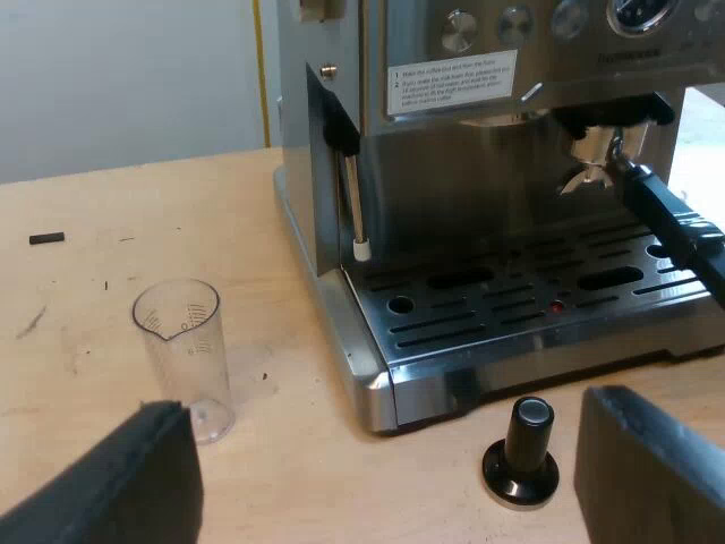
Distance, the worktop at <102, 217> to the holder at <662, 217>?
519 mm

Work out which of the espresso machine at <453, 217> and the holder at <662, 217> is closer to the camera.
The holder

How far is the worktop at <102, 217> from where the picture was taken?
688 mm

